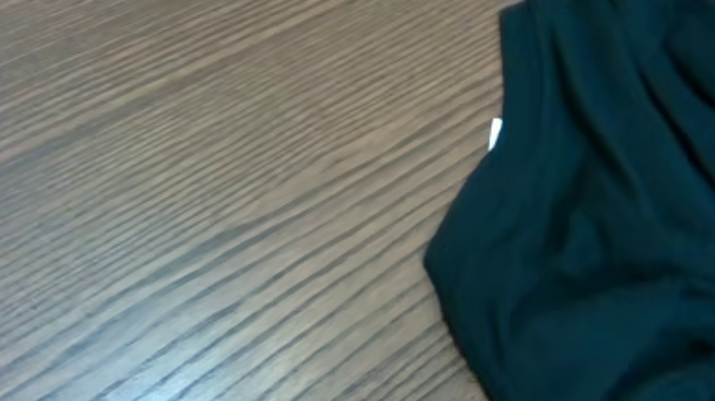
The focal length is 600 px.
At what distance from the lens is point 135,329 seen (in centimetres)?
24.9

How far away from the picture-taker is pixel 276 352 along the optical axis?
0.255 meters

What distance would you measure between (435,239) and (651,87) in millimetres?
156

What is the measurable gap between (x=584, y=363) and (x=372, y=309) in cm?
9.2

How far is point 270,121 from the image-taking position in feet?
1.008

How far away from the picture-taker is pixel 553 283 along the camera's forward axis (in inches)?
10.83

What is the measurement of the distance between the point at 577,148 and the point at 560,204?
0.119ft

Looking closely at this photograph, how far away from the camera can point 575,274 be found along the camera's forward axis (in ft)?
0.915

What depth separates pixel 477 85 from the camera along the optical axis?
13.37 inches

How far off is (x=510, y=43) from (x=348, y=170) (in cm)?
13.1

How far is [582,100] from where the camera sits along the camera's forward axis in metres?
0.325

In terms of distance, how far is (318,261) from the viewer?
277 millimetres

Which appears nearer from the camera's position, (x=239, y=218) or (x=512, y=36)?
(x=239, y=218)

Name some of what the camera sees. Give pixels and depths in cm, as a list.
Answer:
- dark shirt (666, 248): 28.3 cm

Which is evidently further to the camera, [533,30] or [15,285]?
[533,30]

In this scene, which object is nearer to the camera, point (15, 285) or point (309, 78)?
point (15, 285)

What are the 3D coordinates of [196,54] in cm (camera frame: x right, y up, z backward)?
(-8.6, 7.8, -31.8)

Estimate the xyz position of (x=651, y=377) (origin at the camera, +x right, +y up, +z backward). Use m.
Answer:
(0.125, -0.076, -0.257)
